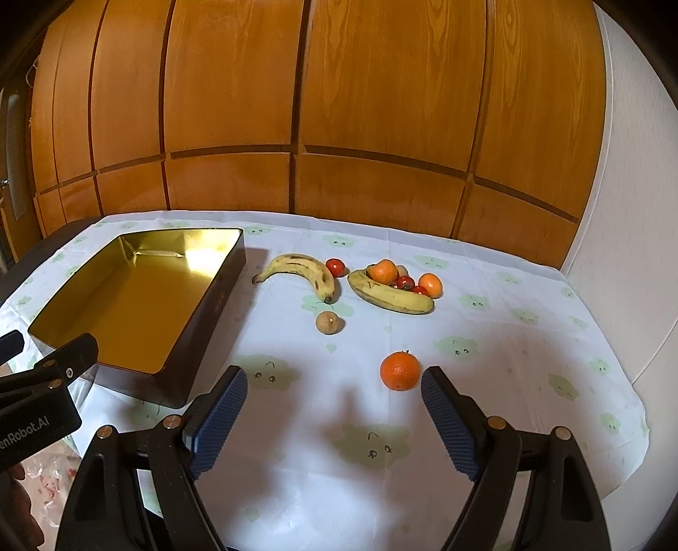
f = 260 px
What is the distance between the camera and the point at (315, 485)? It's roughly 16.6 centimeters from the lens.
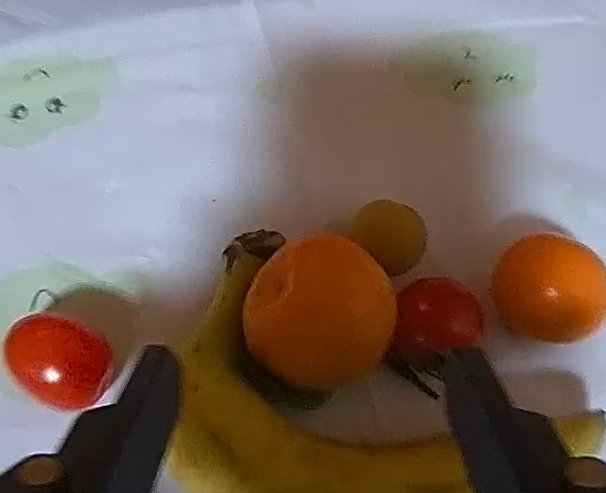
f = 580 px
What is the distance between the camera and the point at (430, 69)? It's roughly 22.8 centimeters from the lens.
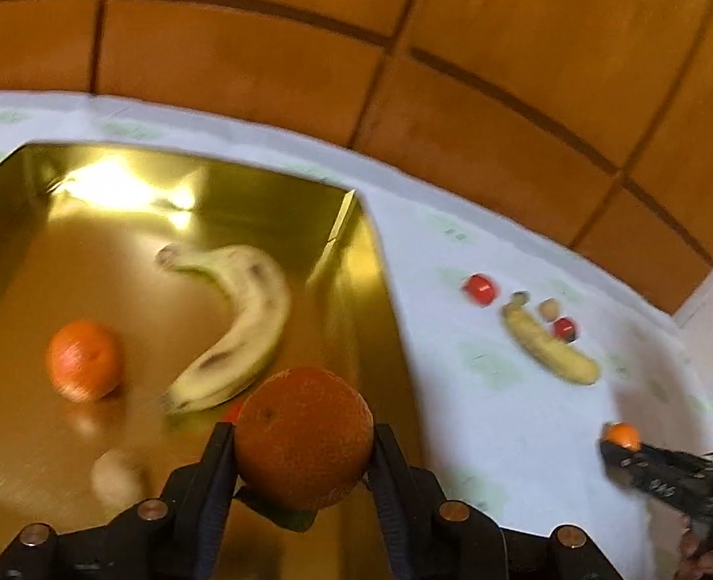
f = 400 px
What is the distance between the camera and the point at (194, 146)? It's roughly 38.1 centimeters from the lens.
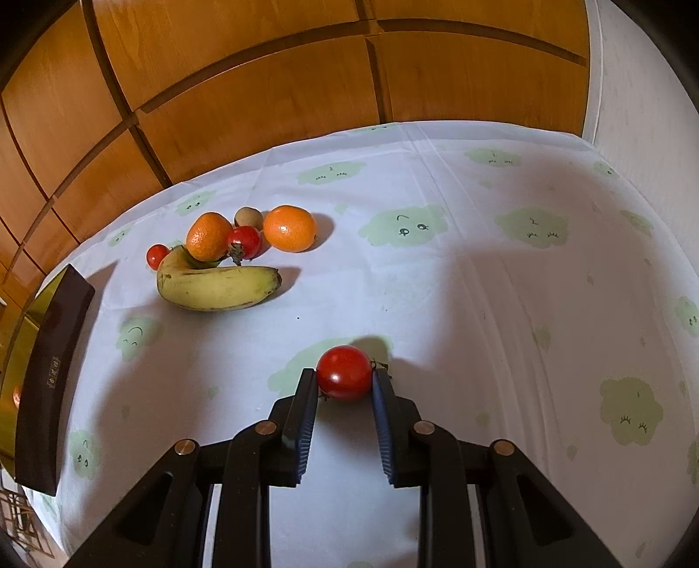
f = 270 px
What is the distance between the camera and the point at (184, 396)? It's roughly 14.1 centimeters from the lens.
